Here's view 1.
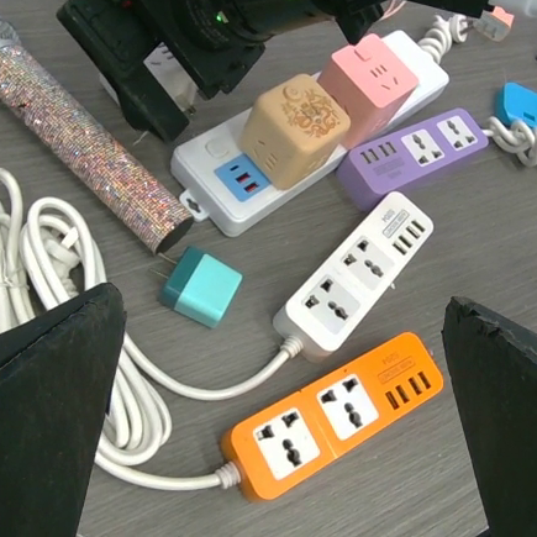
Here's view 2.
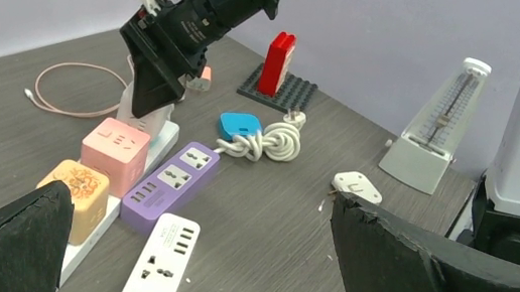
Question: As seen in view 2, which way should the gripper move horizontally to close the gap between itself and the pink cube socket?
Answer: left

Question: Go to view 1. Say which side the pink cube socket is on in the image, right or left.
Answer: right

